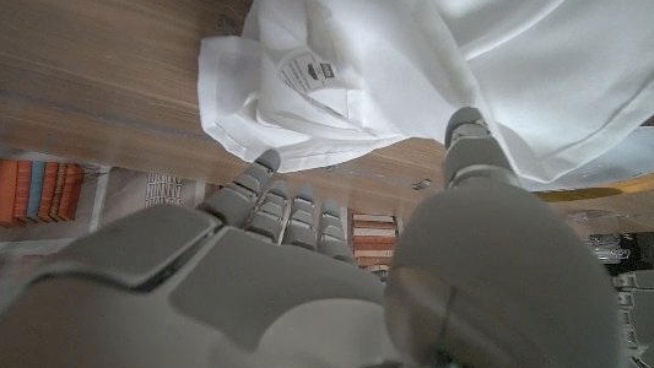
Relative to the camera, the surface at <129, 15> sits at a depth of 188 millimeters.
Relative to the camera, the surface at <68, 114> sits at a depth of 347 millimeters.
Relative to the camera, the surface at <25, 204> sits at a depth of 526 millimeters.
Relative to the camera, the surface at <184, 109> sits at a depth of 304 millimeters.
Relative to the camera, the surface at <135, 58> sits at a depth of 230 millimeters.
